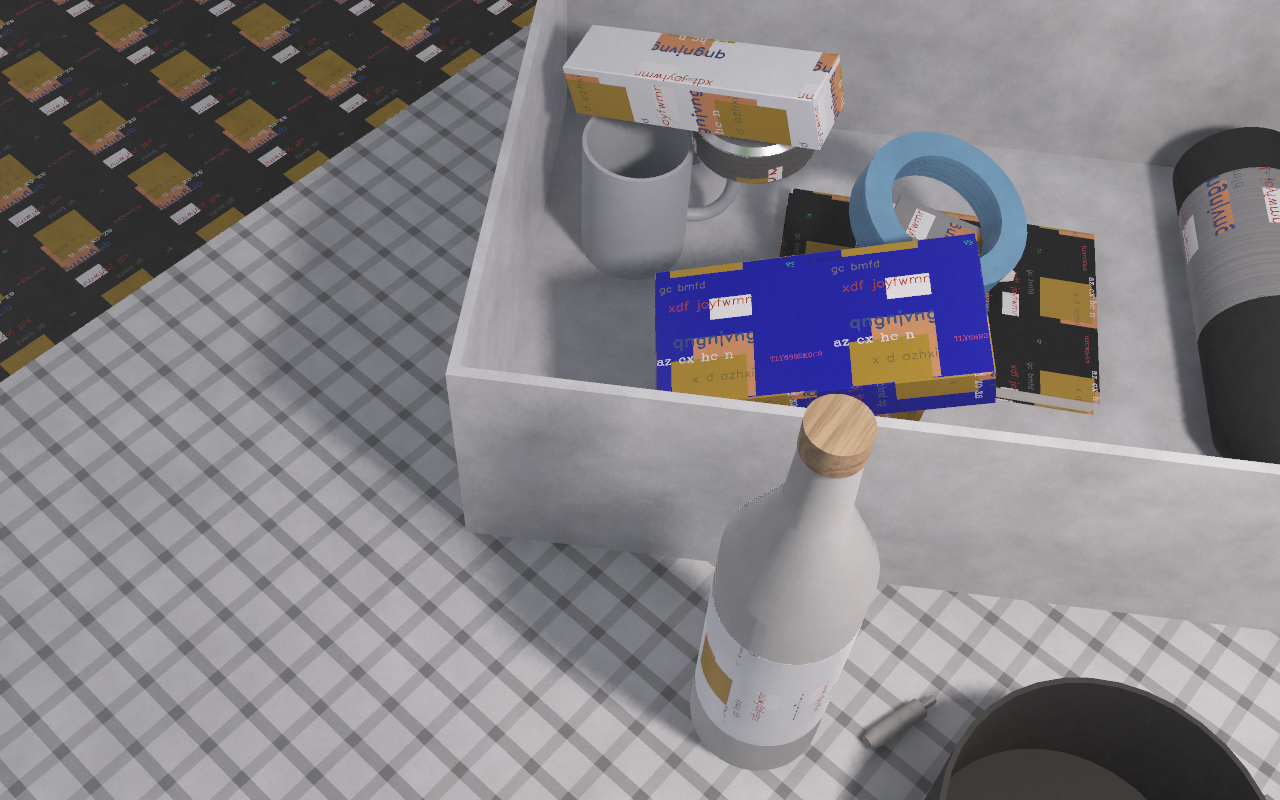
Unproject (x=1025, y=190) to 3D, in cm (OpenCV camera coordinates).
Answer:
(29.6, -16.1, 102.4)

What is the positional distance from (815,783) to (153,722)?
14.91 inches

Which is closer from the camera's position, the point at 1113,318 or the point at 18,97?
the point at 1113,318

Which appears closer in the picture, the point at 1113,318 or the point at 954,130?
the point at 1113,318

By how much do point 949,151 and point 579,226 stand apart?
0.912 feet

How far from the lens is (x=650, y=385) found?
0.906 m

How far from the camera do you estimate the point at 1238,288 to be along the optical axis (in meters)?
0.878

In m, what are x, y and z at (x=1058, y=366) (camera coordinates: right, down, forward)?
(0.286, -0.023, 0.912)

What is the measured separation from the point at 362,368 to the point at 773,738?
0.381 metres

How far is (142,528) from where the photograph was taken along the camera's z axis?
2.726 feet

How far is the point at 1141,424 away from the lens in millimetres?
905

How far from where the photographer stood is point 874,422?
0.535m

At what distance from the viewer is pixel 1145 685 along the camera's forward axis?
80.0cm

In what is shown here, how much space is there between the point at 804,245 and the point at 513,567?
32.3 centimetres

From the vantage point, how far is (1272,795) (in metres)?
0.765

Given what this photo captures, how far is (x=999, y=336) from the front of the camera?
0.924 metres

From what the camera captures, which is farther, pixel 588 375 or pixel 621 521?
pixel 588 375
